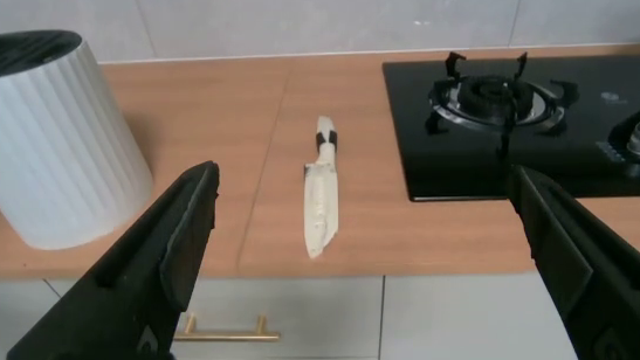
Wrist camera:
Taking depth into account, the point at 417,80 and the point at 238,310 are 46.2 centimeters apart.
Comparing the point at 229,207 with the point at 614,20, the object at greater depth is the point at 614,20.
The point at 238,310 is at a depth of 49.3 centimeters.
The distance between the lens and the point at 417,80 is 64.9 centimeters.
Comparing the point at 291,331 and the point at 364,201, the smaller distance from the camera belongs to the point at 364,201.
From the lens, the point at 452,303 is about 47.5 centimeters away.
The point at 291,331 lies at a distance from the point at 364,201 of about 23.0 centimeters.
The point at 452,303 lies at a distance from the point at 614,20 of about 79.3 centimeters.
